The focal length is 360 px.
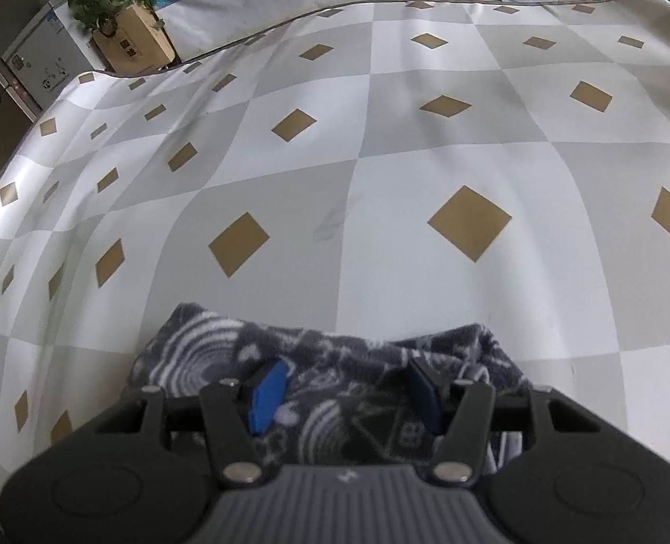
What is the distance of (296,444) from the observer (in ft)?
0.382

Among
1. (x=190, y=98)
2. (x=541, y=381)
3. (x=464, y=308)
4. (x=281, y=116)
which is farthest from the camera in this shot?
(x=190, y=98)

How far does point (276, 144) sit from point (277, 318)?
229 mm

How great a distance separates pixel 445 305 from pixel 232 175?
26.8 cm

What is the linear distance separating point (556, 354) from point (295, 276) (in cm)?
16.9

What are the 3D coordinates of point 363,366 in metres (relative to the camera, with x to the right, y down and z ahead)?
(0.011, 0.036, 0.134)

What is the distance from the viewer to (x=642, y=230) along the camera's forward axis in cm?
17.8

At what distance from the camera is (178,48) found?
1232 millimetres

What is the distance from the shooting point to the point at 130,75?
0.726 metres

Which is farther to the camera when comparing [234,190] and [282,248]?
[234,190]

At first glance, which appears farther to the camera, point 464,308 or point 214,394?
point 464,308

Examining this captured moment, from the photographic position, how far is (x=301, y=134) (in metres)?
0.370

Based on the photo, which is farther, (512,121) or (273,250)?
(512,121)

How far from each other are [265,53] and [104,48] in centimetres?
122.6

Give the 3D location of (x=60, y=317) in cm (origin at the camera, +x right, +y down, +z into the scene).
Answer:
(-32.1, 5.0, 32.4)

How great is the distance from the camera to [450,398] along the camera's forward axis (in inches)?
3.63

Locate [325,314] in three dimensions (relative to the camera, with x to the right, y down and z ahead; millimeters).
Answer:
(-6, 26, 215)

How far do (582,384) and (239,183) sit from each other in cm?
32.9

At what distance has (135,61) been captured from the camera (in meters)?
1.191

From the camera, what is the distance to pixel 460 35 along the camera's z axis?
0.433 m

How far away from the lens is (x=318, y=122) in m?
0.375

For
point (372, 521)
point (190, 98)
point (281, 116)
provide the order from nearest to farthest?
1. point (372, 521)
2. point (281, 116)
3. point (190, 98)

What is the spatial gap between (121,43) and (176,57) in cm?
27.6
